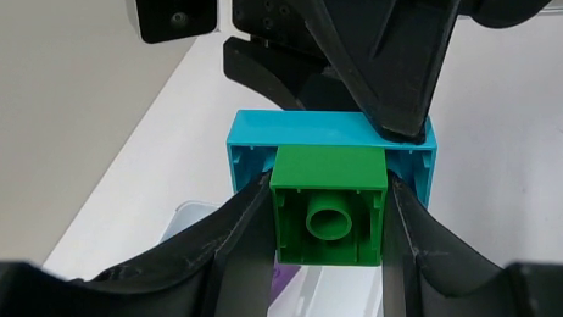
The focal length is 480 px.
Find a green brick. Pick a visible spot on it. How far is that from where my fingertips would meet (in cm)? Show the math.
Where the fingertips would meet: at (324, 191), depth ≈ 14.9 cm
Green brick: at (328, 190), depth ≈ 13.6 cm
Ahead = object depth − fingertip depth = 13.6 − 14.9 = -1.3 cm
Right of the fingertips ≈ 0.2 cm
Down from the fingertips ≈ -0.1 cm
Straight-line distance = √(ahead² + right² + down²) = √((-1.3)² + 0.2² + (-0.1)²) = 1.3 cm
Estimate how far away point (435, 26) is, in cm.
17.9
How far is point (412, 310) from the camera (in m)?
0.069
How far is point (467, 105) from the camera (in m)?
0.602
